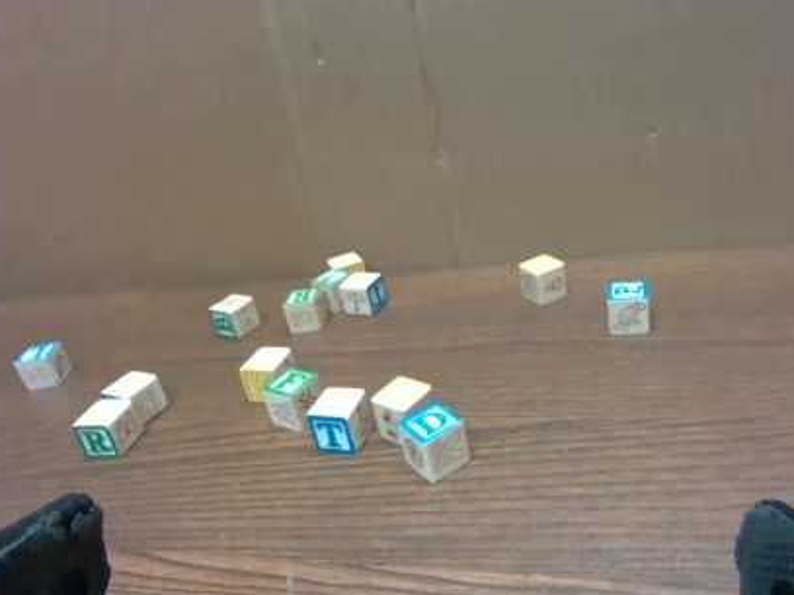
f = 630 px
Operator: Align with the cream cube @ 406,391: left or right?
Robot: Left.
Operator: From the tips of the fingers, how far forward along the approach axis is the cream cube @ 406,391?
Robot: 27.5cm.
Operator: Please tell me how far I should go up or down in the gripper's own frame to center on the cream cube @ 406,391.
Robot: Down by 15.3cm.
